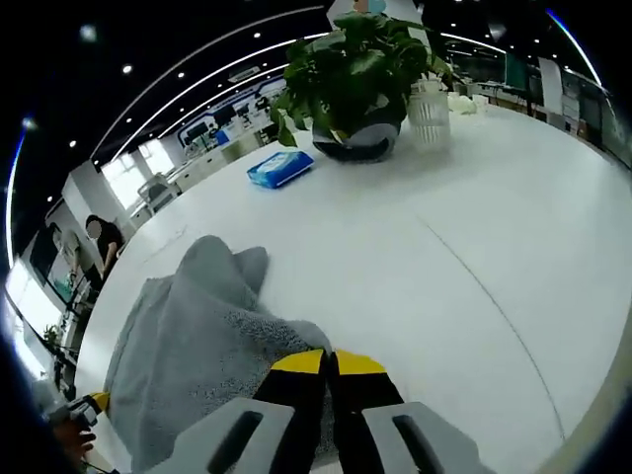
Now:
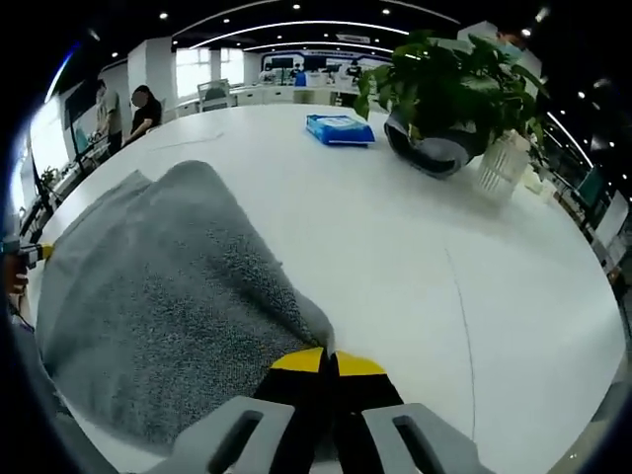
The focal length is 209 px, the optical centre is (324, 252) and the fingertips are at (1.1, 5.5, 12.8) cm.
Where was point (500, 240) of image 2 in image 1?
[465, 179]
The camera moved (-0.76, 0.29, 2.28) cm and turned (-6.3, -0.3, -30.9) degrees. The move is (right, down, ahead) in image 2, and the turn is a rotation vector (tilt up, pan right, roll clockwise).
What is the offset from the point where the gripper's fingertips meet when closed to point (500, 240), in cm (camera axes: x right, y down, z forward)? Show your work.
In image 1: (465, 179)
Lens distortion: too large to triangulate
Depth ≈ 22.0 cm
Right of the camera ≈ 25.1 cm
Down from the camera ≈ -1.7 cm
Offset = (right, down, depth) − fingertips = (25.1, -1.7, 22.0) − (1.1, 5.5, 12.8) = (24.0, -7.2, 9.2) cm
Between the fingers? no
